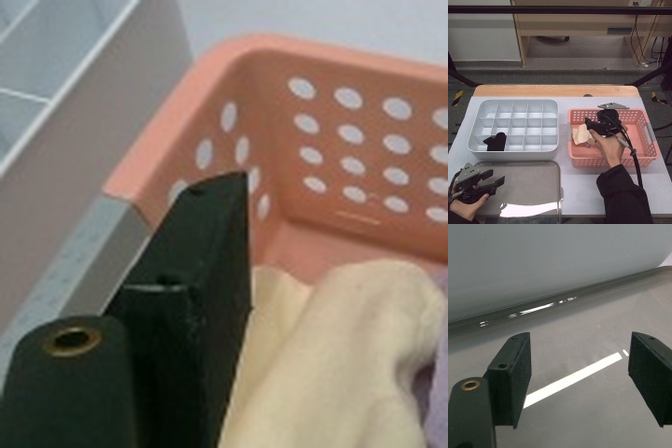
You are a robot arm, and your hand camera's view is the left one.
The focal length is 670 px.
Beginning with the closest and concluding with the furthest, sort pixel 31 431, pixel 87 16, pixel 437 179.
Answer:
pixel 31 431 → pixel 437 179 → pixel 87 16

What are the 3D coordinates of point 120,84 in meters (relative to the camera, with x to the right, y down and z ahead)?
(-0.034, -0.047, 0.231)

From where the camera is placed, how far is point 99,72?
217 millimetres

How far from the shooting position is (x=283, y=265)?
24.3 cm

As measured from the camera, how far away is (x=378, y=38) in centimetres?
29.9

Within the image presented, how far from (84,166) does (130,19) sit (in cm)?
5.1

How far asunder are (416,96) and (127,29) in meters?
0.099

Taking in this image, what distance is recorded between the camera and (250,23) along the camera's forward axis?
0.324 metres

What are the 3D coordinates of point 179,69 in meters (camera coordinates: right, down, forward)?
(-0.017, -0.062, 0.267)

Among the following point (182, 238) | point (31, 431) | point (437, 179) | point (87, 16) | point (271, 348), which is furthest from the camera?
point (87, 16)

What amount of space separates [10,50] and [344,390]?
181 mm

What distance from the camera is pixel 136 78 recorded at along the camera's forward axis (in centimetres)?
23.8

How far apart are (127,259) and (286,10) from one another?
19.6cm

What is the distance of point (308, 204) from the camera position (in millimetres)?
242

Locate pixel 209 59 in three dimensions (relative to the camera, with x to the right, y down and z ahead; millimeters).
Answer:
(-3, -47, 192)

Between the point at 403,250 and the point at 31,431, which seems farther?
the point at 403,250

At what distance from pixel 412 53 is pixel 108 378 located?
10.24 inches

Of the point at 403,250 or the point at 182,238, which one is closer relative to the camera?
the point at 182,238

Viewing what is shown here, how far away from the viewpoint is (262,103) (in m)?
0.206

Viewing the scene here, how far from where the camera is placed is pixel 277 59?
7.57 inches

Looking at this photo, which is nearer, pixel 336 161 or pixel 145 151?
pixel 145 151

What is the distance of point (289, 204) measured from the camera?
0.245 meters

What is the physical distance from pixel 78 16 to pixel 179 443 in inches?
9.81
